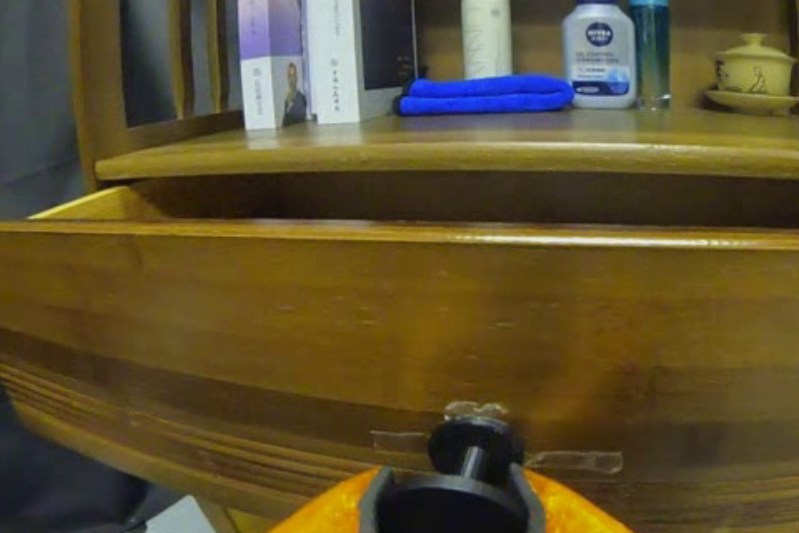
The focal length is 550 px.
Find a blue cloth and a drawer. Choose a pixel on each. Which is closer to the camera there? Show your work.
Blue cloth: pixel (496, 85), depth ≈ 40.1 cm
Drawer: pixel (786, 360), depth ≈ 12.6 cm
Depths: 12.6 < 40.1
Closer to the camera: drawer
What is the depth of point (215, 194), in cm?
34.0
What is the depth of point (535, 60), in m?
0.532
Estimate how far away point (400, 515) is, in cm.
11.4
